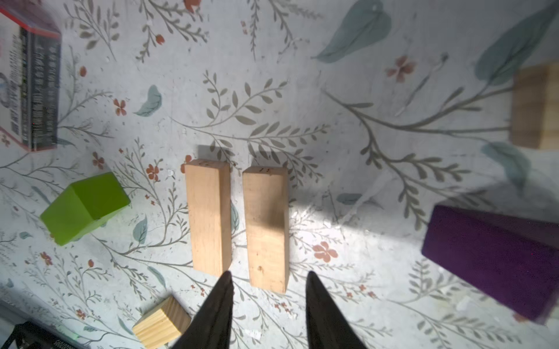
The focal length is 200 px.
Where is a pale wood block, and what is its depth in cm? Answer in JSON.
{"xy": [265, 181], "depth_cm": 10.9}
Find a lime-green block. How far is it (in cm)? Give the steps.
Location: (94, 198)
Endpoints: (47, 228), (119, 184)
Apparent size = sqrt((119 - 47)**2 + (228 - 184)**2) = 84 px
True size ~ 6.6 cm
Distance = focal length * true size / apparent size = 200 * 6.6 / 84 = 15.7 cm
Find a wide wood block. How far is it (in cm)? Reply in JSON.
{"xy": [164, 324], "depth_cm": 17.4}
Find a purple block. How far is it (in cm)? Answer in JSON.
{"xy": [480, 245], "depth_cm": 8.6}
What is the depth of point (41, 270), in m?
0.250
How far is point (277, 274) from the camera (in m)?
0.122
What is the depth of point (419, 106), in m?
0.092
